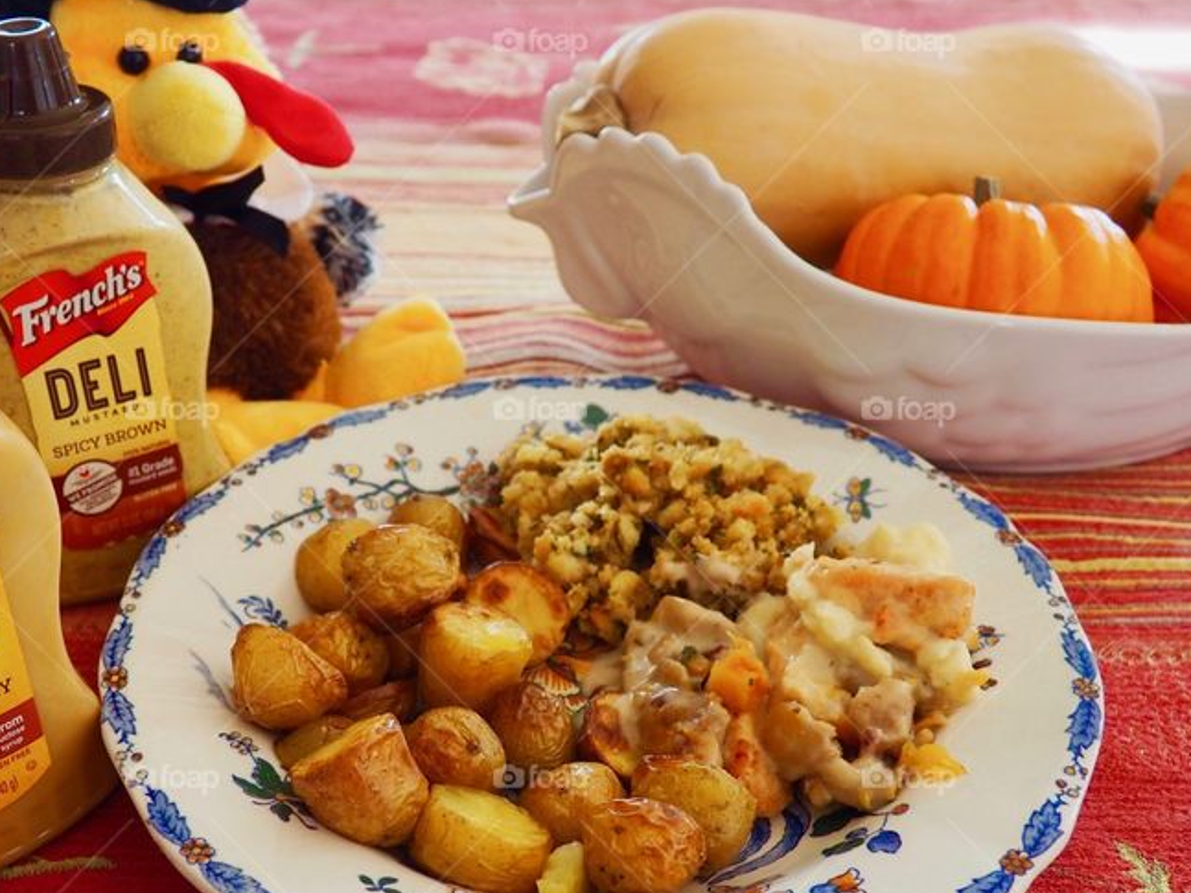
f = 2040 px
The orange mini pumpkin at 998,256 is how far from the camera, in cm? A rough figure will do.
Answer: 70
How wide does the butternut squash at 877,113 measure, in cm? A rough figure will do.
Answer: 9
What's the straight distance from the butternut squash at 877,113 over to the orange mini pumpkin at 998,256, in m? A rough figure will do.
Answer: 0.10
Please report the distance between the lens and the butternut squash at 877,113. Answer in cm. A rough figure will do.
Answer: 76
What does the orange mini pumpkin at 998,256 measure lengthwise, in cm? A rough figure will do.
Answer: 10
